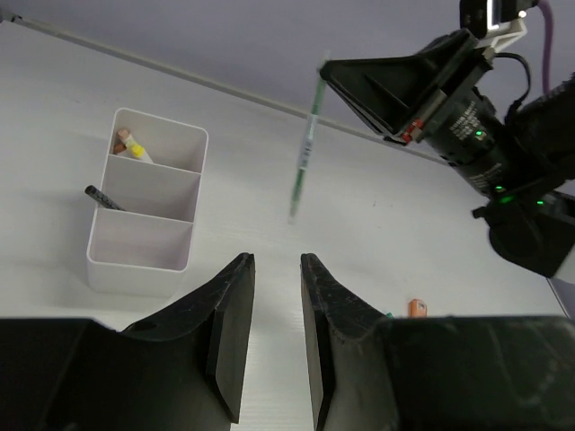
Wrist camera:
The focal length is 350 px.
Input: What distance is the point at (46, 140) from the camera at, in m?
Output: It's about 0.444 metres away.
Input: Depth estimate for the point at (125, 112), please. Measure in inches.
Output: It's 14.6 inches away.
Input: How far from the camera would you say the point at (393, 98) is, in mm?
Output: Roughly 290 millimetres from the viewpoint.
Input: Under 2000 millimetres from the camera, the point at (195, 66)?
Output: yes
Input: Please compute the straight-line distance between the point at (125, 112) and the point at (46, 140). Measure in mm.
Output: approx 155 millimetres
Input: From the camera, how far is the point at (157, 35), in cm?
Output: Somewhere near 61.9 centimetres.
